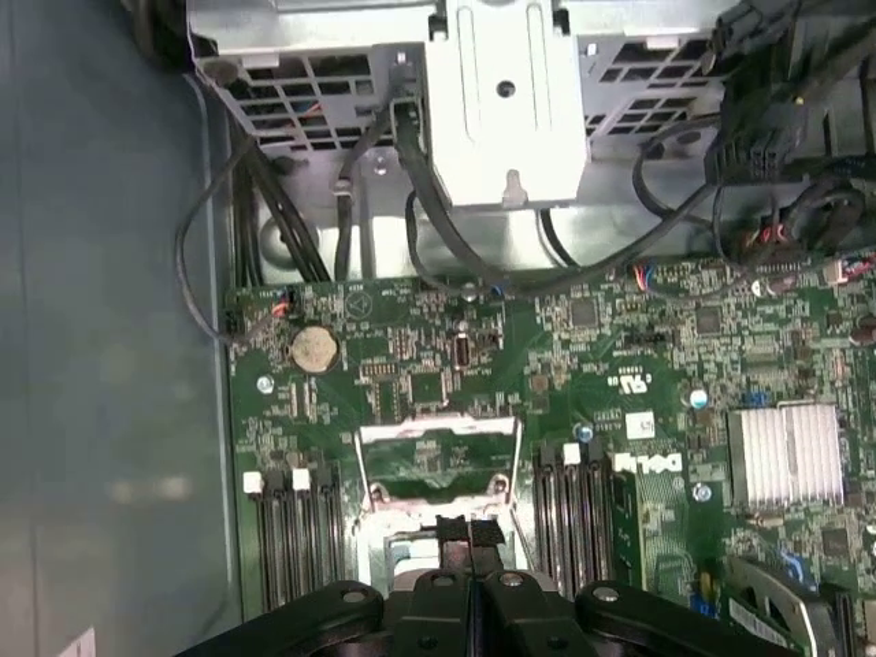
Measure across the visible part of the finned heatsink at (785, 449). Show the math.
Real span ≈ 4.4 cm
Edge pixels: (781, 407), (790, 502)
Apparent span = sqrt((790 - 781)^2 + (502 - 407)^2) = 95 px
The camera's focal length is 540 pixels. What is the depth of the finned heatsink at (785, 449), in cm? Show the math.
Depth = focal length * real span / apparent span = 540 * 4.4 / 95 = 25.0 cm
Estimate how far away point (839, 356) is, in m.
0.255
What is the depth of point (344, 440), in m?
0.247
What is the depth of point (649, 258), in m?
0.260
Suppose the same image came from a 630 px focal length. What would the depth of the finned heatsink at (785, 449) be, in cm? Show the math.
Depth = focal length * real span / apparent span = 630 * 4.4 / 95 = 29.2 cm
